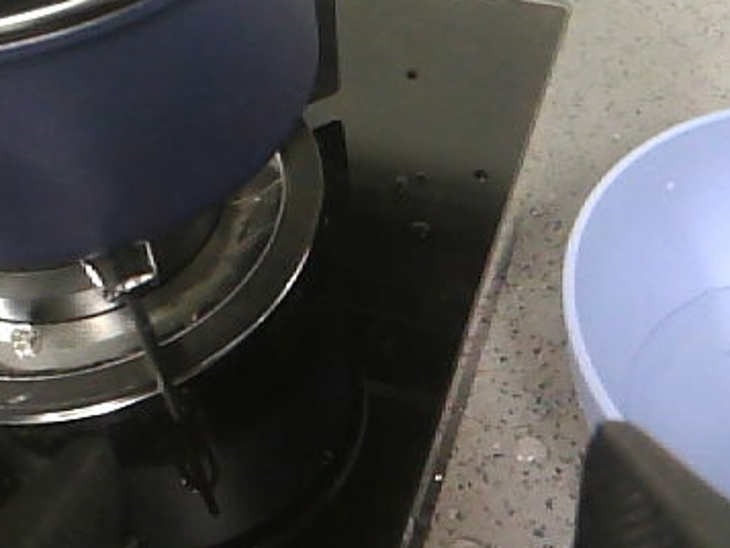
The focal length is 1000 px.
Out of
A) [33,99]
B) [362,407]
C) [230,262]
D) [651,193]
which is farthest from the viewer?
[230,262]

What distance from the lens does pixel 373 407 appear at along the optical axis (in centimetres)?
31.0

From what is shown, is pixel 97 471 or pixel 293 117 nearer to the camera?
pixel 97 471

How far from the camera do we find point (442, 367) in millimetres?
319

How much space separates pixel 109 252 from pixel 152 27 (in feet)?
0.231

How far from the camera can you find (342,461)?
11.80 inches

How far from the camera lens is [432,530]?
0.955ft

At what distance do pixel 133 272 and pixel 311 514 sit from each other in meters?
0.086

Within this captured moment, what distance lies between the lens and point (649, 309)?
308 mm

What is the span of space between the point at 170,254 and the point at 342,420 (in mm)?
79

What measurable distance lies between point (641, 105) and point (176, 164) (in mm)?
214

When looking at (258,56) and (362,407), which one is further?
(362,407)

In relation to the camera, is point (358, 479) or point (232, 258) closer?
point (358, 479)

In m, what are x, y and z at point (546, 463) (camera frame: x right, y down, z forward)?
(0.054, 0.056, 0.302)

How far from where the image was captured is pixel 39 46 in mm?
206

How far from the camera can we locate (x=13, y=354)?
31.8 cm

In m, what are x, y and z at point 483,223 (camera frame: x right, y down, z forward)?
(0.042, -0.018, 0.355)

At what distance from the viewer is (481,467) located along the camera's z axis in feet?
0.993

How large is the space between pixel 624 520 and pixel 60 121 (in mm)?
168

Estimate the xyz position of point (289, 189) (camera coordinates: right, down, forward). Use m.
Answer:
(-0.027, -0.030, 0.356)

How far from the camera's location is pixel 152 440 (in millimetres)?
306

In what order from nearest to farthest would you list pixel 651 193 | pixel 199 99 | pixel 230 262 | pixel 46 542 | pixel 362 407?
pixel 46 542
pixel 199 99
pixel 651 193
pixel 362 407
pixel 230 262

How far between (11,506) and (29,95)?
142mm
